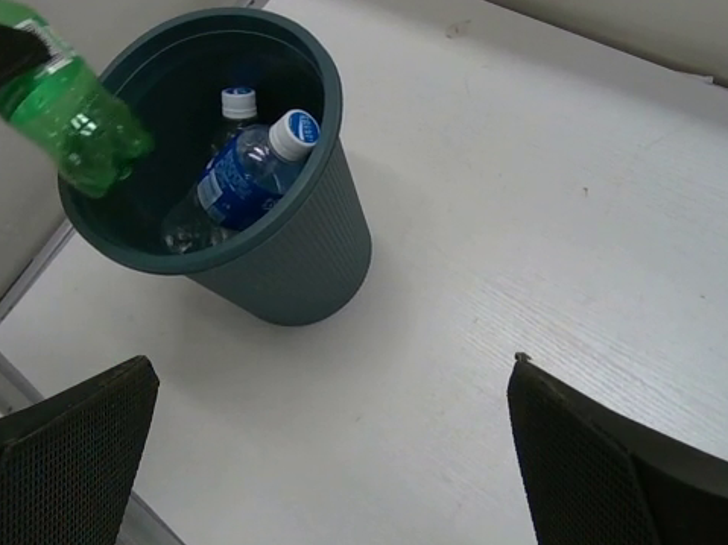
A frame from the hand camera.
nearer the camera, the white cap at (x=230, y=107) or the spot at (x=38, y=392): The white cap at (x=230, y=107).
3D dist the spot at (x=216, y=541) to the white cap at (x=230, y=107): 41.5 cm.
the spot at (x=712, y=20) z distance from camera: 60.0 cm.
distance from camera to the spot at (x=414, y=76): 73.1 cm.
deeper object, the spot at (x=345, y=293) vs the spot at (x=397, y=3): The spot at (x=397, y=3).
distance camera to the spot at (x=439, y=422): 56.3 cm.
sensor-to-spot at (x=216, y=541) distance: 56.9 cm.
